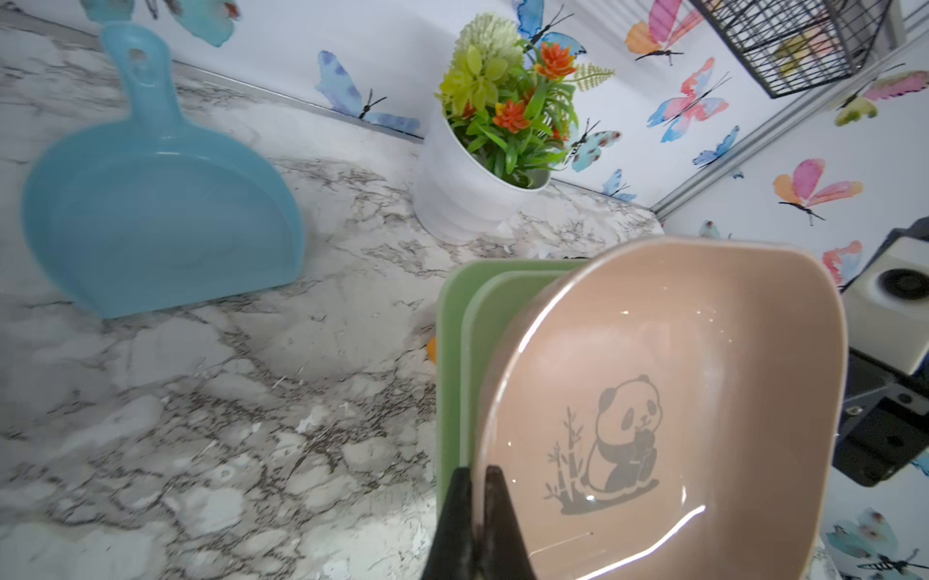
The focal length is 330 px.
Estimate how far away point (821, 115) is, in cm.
59.9
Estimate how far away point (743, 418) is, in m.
0.136
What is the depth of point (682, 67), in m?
0.479
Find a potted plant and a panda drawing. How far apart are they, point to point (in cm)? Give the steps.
Potted plant: pixel (495, 146), depth: about 27.9 cm
Panda drawing: pixel (624, 454), depth: about 13.9 cm
Difference across the image: about 18.8 cm
Depth difference = 27.9 - 13.9 = 14.0 cm
Straight-line distance = sqrt(difference across the image^2 + depth difference^2) = sqrt(18.8^2 + 14.0^2) = 23.4 cm
